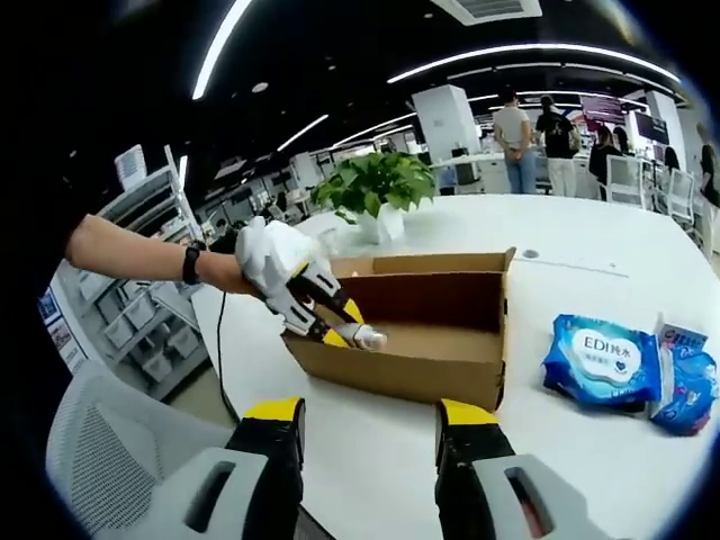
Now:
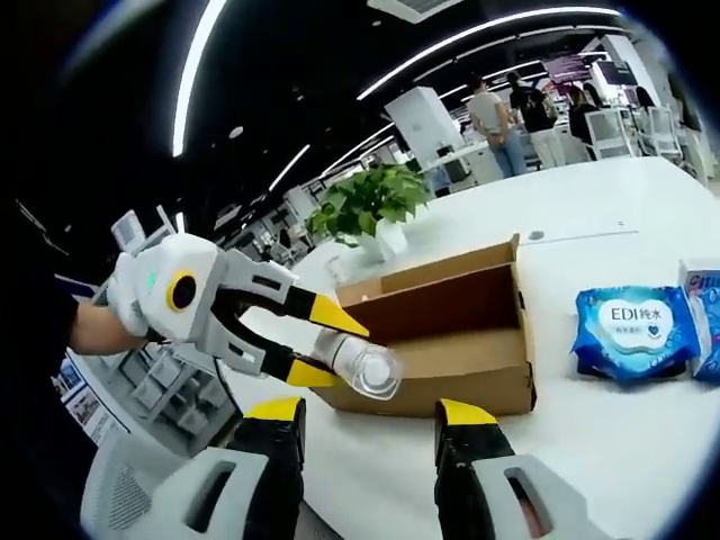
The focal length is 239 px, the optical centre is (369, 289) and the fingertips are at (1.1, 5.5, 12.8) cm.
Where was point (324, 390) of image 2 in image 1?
[300, 354]
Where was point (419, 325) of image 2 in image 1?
[403, 310]
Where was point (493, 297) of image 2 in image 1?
[479, 299]
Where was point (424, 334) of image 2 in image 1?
[407, 318]
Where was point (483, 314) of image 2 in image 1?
[466, 311]
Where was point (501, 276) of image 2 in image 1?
[490, 282]
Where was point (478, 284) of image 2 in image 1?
[467, 284]
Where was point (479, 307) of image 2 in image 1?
[464, 305]
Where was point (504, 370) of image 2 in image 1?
[478, 365]
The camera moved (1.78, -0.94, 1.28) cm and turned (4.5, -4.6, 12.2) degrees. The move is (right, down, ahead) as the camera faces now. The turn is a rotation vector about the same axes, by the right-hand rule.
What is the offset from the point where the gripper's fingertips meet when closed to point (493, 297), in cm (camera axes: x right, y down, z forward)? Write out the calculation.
Match in image 1: (479, 299)
Lens distortion: too large to triangulate
Estimated depth ≈ 29.1 cm
Right of the camera ≈ 16.6 cm
Down from the camera ≈ 1.0 cm
From the fingertips = (right, down, depth) - fingertips = (16.6, 1.0, 29.1) - (1.1, 5.5, 12.8) = (15.5, -4.5, 16.3) cm
Between the fingers? no
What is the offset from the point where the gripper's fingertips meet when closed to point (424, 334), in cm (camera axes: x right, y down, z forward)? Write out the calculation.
Match in image 1: (407, 318)
Lens distortion: too large to triangulate
Estimated depth ≈ 38.1 cm
Right of the camera ≈ 9.0 cm
Down from the camera ≈ 7.4 cm
From the fingertips = (right, down, depth) - fingertips = (9.0, 7.4, 38.1) - (1.1, 5.5, 12.8) = (7.9, 1.9, 25.3) cm
Between the fingers? no
